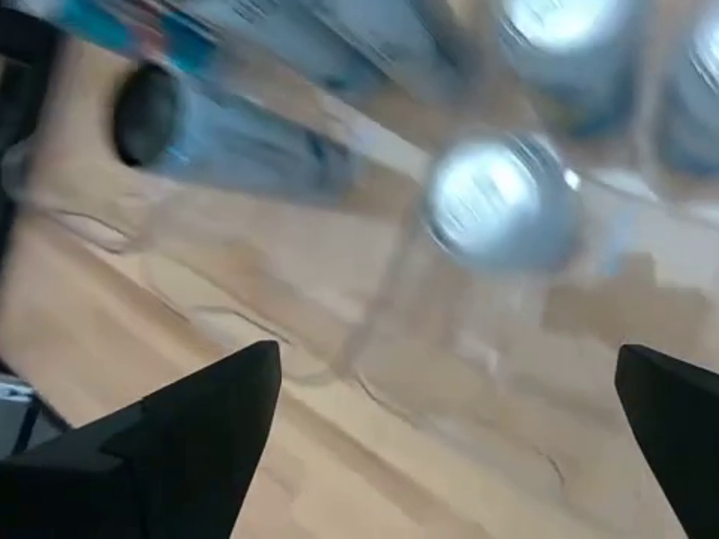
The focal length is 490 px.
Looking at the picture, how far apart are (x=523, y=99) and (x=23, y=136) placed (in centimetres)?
54.1

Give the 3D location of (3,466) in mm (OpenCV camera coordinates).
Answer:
(-31, 17, 45)

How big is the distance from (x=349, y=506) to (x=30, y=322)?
0.44 meters

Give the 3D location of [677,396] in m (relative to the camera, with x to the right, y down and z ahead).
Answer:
(0.056, 0.022, 0.080)

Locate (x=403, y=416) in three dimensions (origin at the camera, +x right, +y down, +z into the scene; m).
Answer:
(0.034, 0.110, 0.361)

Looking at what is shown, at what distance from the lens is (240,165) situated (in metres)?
0.28

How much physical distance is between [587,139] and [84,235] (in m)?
0.51

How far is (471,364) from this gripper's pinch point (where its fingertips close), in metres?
0.24

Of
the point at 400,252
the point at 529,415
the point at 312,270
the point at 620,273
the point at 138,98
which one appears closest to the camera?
the point at 138,98

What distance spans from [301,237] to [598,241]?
0.23 meters

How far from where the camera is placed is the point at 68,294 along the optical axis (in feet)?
1.83

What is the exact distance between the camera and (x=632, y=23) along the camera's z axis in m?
0.18

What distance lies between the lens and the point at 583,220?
0.984ft

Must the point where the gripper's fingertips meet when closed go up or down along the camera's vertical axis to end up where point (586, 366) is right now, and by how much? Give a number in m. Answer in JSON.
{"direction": "down", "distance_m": 0.043}

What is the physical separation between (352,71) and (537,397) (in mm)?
248

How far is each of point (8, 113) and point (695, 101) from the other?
2.173 ft

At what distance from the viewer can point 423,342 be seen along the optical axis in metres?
0.35

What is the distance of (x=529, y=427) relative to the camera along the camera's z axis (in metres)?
0.32

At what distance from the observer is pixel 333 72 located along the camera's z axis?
313mm

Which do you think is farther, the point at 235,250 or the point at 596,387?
the point at 235,250

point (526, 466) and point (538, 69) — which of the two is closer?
point (538, 69)

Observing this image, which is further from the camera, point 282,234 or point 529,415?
point 282,234

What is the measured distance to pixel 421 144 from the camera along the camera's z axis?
13.96 inches

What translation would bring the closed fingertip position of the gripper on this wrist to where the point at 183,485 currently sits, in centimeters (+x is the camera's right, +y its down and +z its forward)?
(-4.6, 1.2, -3.6)

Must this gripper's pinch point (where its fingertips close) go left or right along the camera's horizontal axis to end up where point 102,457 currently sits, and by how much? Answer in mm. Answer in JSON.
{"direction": "left", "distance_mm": 51}

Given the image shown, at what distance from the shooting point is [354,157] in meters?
0.38

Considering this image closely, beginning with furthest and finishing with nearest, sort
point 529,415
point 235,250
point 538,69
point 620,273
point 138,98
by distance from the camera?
1. point 235,250
2. point 529,415
3. point 620,273
4. point 138,98
5. point 538,69
